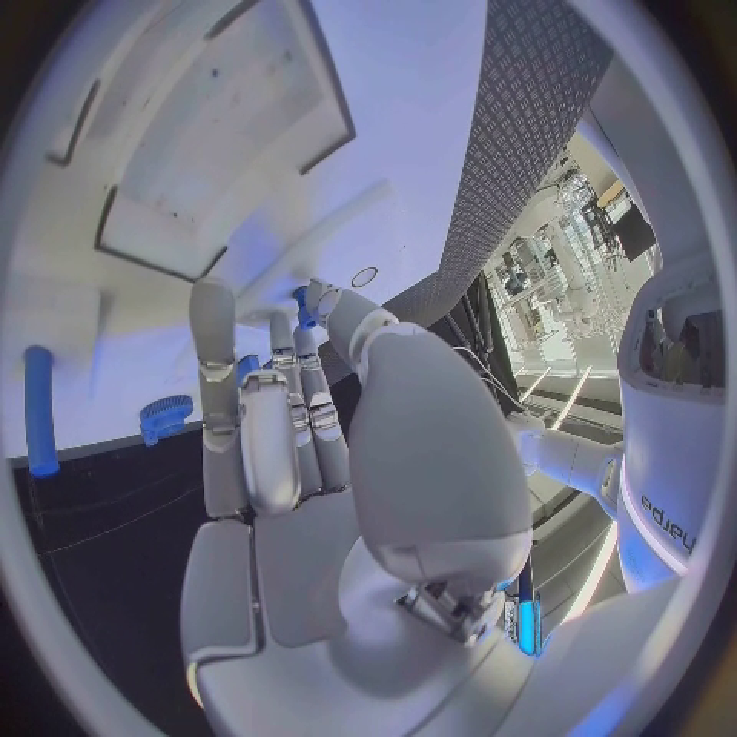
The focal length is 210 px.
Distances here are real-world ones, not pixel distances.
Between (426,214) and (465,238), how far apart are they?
0.327ft

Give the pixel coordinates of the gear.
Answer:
[163, 415]

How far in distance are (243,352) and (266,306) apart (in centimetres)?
5.5

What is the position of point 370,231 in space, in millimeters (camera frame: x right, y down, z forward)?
(6, -67, 117)

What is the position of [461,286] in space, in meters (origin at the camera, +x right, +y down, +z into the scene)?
(0.199, -0.131, 0.377)

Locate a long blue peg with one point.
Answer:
(37,409)

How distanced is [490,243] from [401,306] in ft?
0.477

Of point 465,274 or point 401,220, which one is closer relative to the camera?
point 401,220

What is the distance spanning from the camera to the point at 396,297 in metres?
0.250

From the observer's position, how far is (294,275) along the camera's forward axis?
115mm

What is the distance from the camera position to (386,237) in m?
0.130

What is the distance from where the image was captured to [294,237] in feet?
0.291

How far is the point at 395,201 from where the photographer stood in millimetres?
103

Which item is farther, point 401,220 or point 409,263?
point 409,263

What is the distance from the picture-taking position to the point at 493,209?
0.510 feet

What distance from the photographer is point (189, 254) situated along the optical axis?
0.162ft

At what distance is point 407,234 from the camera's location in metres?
0.139

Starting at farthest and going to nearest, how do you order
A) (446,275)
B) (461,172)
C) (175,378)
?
(446,275) > (175,378) > (461,172)
